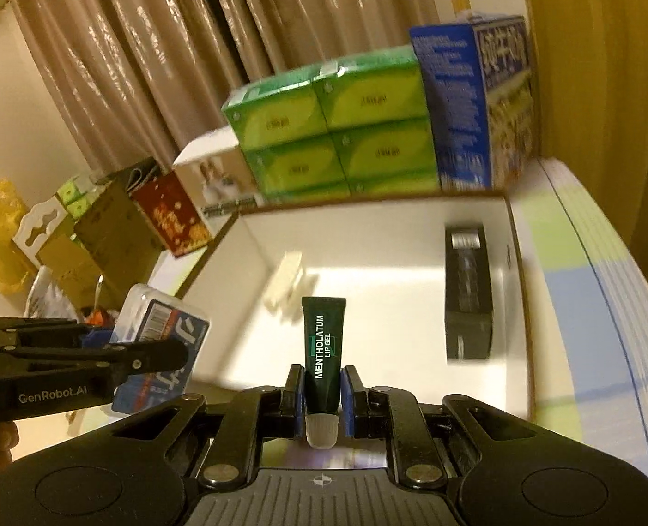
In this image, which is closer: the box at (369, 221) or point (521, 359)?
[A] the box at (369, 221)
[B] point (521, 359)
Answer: [B] point (521, 359)
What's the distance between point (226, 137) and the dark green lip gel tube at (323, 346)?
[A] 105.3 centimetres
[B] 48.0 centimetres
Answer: [B] 48.0 centimetres
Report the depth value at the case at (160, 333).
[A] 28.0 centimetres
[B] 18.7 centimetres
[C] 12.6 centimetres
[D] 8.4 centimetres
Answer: [B] 18.7 centimetres
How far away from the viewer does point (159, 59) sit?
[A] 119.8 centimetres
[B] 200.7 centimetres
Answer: [A] 119.8 centimetres
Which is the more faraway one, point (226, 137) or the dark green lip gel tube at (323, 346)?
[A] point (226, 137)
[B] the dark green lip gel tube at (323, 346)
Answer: [A] point (226, 137)
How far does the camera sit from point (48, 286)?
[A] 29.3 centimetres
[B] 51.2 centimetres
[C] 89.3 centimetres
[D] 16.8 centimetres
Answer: [C] 89.3 centimetres
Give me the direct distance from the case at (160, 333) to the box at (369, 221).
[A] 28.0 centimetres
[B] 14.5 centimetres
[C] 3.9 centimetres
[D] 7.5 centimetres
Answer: [A] 28.0 centimetres
